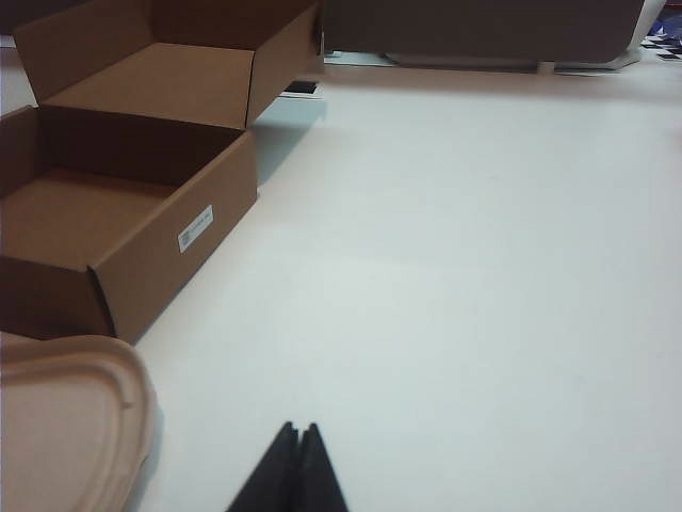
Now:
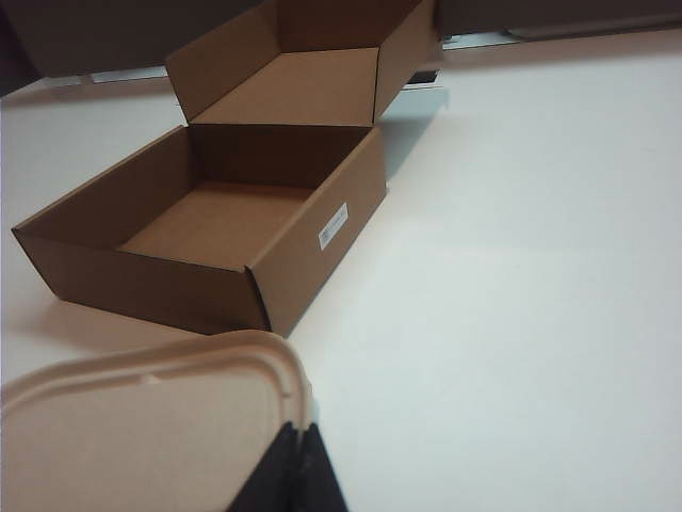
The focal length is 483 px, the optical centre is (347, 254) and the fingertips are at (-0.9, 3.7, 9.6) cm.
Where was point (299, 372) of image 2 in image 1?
[144, 380]
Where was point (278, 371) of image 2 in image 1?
[120, 380]
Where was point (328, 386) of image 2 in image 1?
[175, 394]
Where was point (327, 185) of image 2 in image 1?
[191, 185]
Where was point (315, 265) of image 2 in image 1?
[174, 267]
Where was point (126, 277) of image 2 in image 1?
out of view
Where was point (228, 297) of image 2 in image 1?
[66, 298]
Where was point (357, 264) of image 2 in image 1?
[220, 267]
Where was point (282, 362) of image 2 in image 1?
[125, 369]
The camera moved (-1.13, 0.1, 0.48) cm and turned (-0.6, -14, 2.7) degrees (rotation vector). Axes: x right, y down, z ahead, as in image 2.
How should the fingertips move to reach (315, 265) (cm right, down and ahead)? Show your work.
In image 1: (174, 267)
Lens distortion: small
Without the rotation = (174, 267) rotated by (0.6, 14, -2.7) degrees = (299, 266)
Parallax in x = 299 − 315 = -16 px
Pixels from centre = 299 − 347 = -48 px
Depth = (focal length × move right − pixels from centre × move ahead) / parallax = (483 × (-1.13) − (-48) × 0.48) / (-16) = (-545.79 − (-23.04)) / (-16) = -522.75 / (-16) = 32.7 cm
Right of the camera = (x − centre x) × depth / focal length = (315 − 347) × 32.7 / 483 = -2.2 cm
Down from the camera = (y − centre y) × depth / focal length = (265 − 254) × 32.7 / 483 = 0.7 cm
From the fingertips = (right, down, depth) − fingertips = (-2.2, 0.7, 32.7) − (-0.9, 3.7, 9.6) = (-1.3, -3.0, 23.1) cm
Would closing now pinch that exact spot? no
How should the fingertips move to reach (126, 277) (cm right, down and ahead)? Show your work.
In image 1: out of view, so can't triangulate
Estimated depth ≈ 31.2 cm
Right of the camera = (x − centre x) × depth / focal length = (126 − 347) × 31.2 / 483 = -14.3 cm
Down from the camera = (y − centre y) × depth / focal length = (277 − 254) × 31.2 / 483 = 1.5 cm
From the fingertips = (right, down, depth) − fingertips = (-14.3, 1.5, 31.2) − (-0.9, 3.7, 9.6) = (-13.4, -2.2, 21.6) cm
Would closing now pinch that exact spot? no
